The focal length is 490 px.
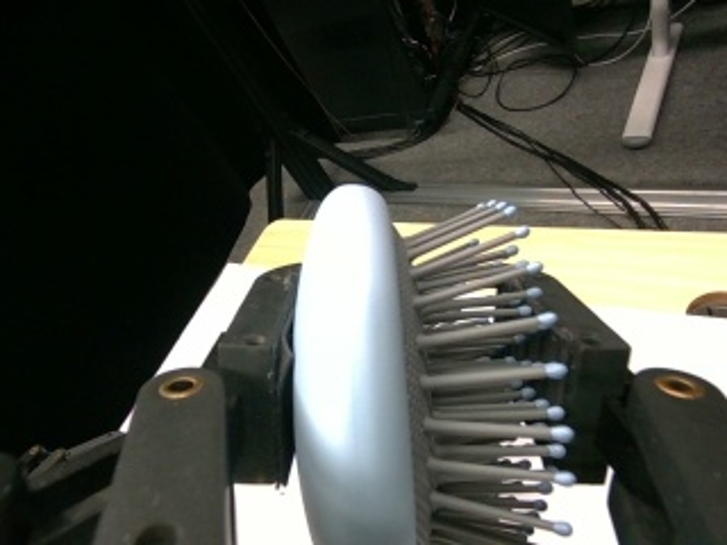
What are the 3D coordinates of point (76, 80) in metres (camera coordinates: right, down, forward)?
(-0.663, -0.443, 1.123)

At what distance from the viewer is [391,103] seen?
167.1 cm

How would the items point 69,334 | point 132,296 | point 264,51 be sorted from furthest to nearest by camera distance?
point 264,51 > point 132,296 > point 69,334

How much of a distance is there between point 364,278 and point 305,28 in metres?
1.562

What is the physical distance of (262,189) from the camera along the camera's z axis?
1.801 meters

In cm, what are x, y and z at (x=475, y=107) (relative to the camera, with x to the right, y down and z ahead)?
(39.1, -57.4, 171.9)

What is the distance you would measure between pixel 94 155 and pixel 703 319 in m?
1.258

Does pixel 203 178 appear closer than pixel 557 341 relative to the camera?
No

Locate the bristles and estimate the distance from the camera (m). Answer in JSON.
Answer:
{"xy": [482, 375], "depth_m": 0.084}

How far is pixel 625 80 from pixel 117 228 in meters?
1.510

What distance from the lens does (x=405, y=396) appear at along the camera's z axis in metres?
0.073

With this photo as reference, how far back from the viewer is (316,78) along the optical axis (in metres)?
1.612

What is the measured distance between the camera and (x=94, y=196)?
3.903ft

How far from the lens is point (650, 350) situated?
36.2 centimetres

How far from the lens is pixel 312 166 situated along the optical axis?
1.707 meters

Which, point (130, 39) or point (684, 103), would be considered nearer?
point (130, 39)

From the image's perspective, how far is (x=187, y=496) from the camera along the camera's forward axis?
0.167 ft

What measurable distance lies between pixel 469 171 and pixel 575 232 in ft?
3.632
